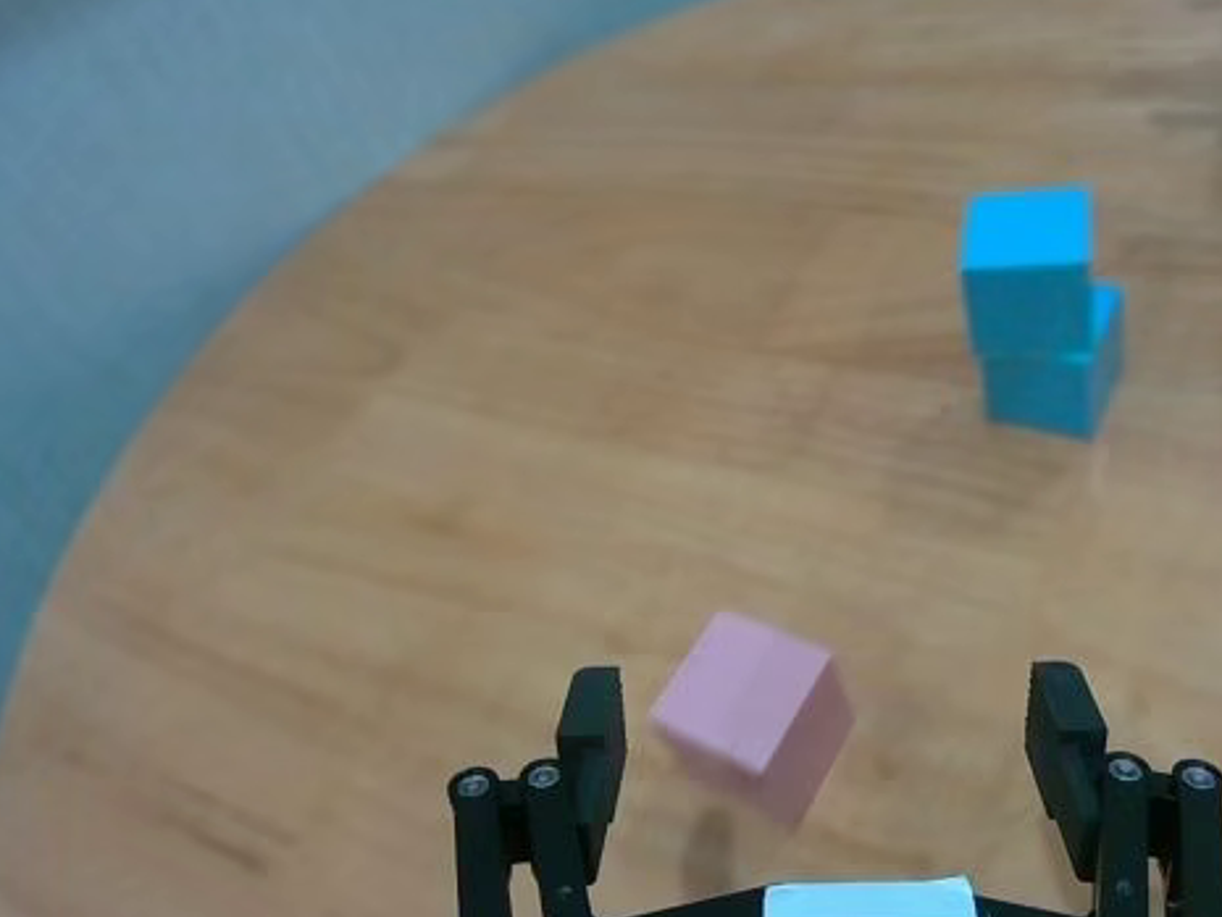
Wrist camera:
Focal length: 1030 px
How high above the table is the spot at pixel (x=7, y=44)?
~12.0 cm
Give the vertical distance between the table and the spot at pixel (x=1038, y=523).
~0.0 cm
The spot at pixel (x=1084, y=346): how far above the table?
~3.3 cm
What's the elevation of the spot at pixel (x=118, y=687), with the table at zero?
~0.0 cm
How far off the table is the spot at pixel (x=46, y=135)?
~8.9 cm
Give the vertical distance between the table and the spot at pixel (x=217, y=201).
~3.3 cm
